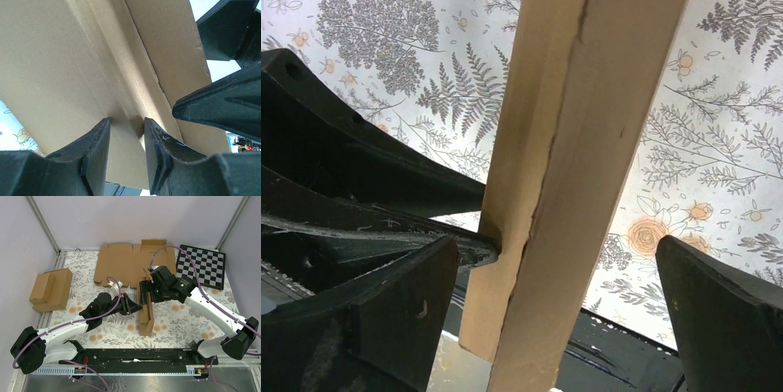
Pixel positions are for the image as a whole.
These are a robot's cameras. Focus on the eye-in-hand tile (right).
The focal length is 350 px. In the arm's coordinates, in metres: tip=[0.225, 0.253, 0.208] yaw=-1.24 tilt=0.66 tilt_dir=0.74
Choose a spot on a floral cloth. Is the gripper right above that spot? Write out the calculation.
Floral cloth: at (780, 122)
Where the gripper would land: (574, 221)
Error right in the image ~ 0.129 m
Error up in the image ~ 0.039 m
Image right, in the arm's axes = (cos(yaw), sin(yaw)) = (cos(-1.24), sin(-1.24)) = (0.325, -0.946)
Image up, in the arm's axes = (-sin(yaw), cos(yaw)) = (0.946, 0.325)
Move = error right * image right + error up * image up = 0.129 * (0.325, -0.946) + 0.039 * (0.946, 0.325) = (0.079, -0.109) m
Target = tip + move = (0.225, 0.253) + (0.079, -0.109) = (0.304, 0.144) m
Distance to move = sqrt(0.079**2 + (-0.109)**2) = 0.135 m
Lined up (within 0.02 m)? 0.135 >= 0.02, so no
